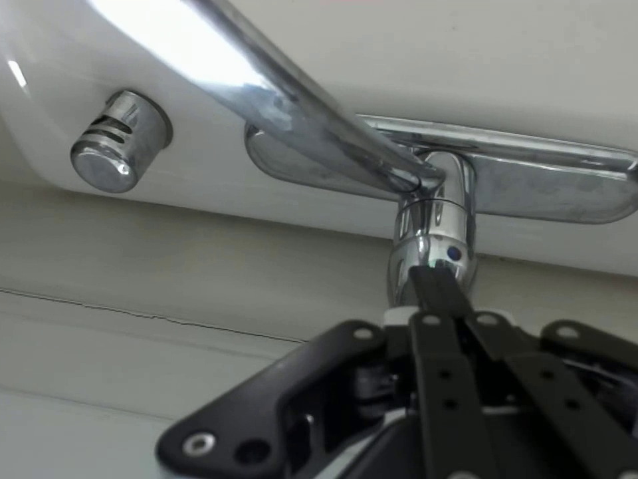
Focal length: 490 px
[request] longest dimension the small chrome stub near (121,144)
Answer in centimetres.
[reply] 6.8 cm.
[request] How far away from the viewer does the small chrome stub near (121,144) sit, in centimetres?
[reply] 29.7 cm.
